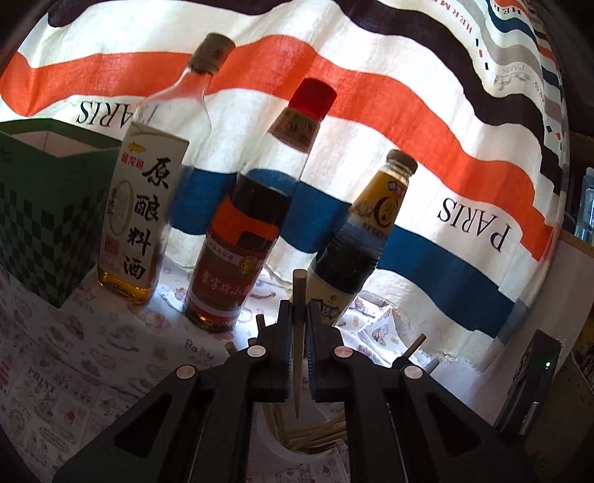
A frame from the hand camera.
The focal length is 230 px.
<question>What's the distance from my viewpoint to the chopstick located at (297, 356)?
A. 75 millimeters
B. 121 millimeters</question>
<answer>B</answer>
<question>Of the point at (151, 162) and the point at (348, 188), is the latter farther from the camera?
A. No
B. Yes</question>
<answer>B</answer>
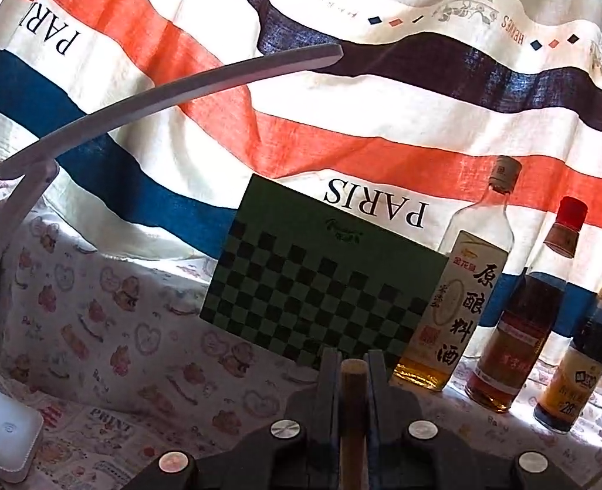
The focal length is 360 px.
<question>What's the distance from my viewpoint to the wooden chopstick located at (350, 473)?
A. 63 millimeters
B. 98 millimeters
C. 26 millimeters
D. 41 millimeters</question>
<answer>B</answer>
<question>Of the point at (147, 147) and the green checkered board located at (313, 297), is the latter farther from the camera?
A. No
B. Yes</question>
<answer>A</answer>
